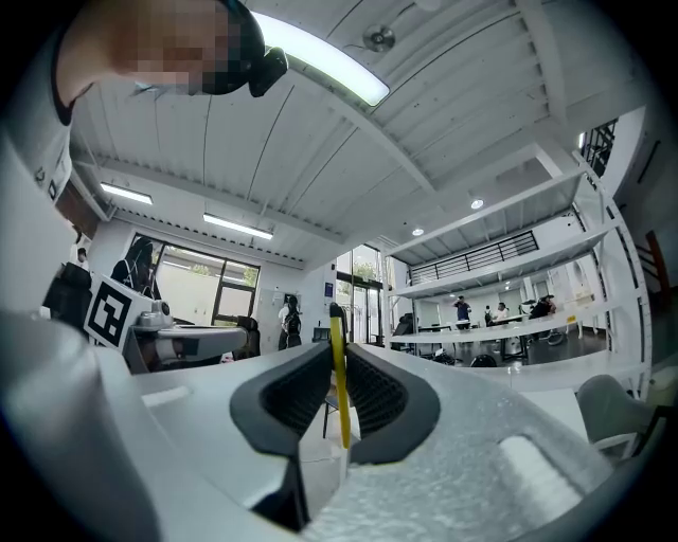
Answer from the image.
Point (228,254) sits 3.69 m from the camera.
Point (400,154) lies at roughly 1.37 m from the camera.
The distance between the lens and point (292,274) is 4.39 m.
